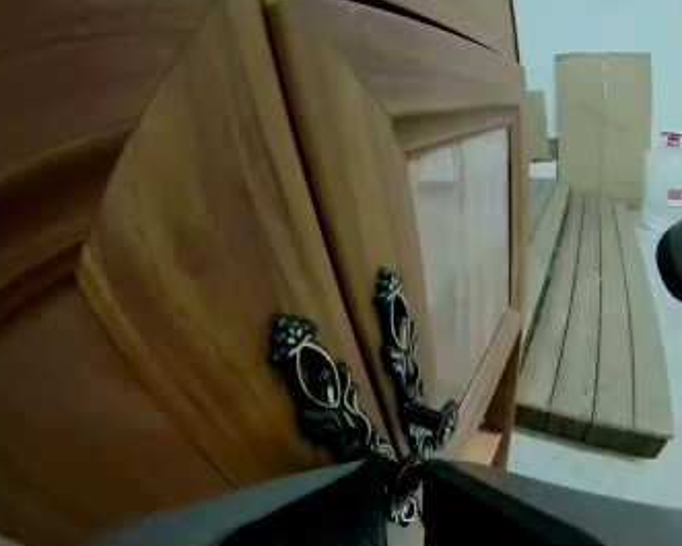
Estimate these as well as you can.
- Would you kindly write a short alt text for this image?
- A gripper reaches toward the dark, decorative handles of a wooden cabinet.
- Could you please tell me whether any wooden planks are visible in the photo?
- Yes, there are wooden planks on the right side.
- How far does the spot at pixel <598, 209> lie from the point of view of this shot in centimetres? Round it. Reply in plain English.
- It's about 130 centimetres away.
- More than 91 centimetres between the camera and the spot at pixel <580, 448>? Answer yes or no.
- No.
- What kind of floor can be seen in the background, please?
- A pale, whitish floor
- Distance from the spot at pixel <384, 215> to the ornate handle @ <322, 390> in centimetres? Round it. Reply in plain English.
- It's about 6 centimetres.
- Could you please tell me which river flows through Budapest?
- The Danube flows through Budapest.
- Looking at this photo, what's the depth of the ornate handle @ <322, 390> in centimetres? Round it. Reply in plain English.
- Its depth is about 10 centimetres.
